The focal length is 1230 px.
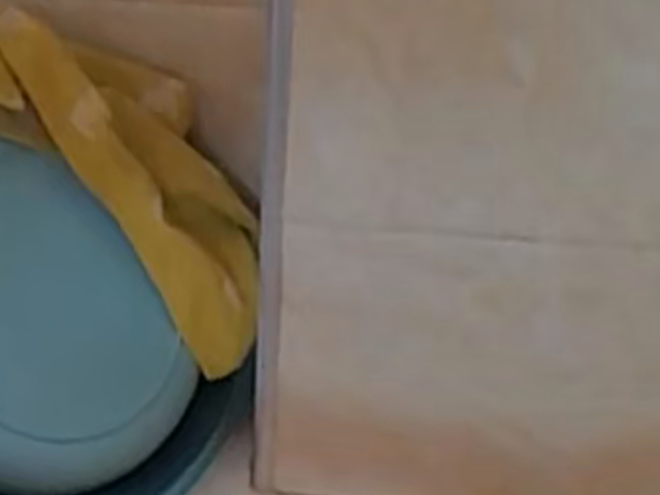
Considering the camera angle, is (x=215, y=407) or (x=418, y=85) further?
(x=215, y=407)

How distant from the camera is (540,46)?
2.176 ft

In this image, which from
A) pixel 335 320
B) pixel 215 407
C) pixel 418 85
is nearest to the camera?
pixel 418 85

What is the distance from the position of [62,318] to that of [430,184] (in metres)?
0.273

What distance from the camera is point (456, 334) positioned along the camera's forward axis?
0.826 metres

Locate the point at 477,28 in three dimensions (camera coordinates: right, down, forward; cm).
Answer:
(7.3, -11.1, 65.6)

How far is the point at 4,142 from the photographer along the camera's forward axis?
84.7 cm

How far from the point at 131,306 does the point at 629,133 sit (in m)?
0.353

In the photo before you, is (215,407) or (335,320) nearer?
(335,320)

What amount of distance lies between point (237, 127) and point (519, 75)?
341 mm

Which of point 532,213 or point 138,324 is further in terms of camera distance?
point 138,324

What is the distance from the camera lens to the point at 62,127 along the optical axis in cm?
85.3

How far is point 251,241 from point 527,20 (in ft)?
1.240

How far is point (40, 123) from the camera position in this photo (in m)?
0.853

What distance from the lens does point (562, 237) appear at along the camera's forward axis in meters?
0.762

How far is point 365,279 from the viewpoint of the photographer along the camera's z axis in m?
0.792

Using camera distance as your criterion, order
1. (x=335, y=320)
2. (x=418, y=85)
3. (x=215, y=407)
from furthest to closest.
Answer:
1. (x=215, y=407)
2. (x=335, y=320)
3. (x=418, y=85)

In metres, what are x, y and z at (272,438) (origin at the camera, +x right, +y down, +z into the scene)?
(-0.044, 0.143, 0.916)

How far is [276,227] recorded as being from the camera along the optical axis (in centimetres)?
77.0

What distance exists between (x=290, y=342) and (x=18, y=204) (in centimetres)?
21.1

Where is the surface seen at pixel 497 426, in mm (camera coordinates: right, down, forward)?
(115, 127, 890)

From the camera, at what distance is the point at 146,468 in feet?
2.876

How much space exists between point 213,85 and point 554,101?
34.0 centimetres
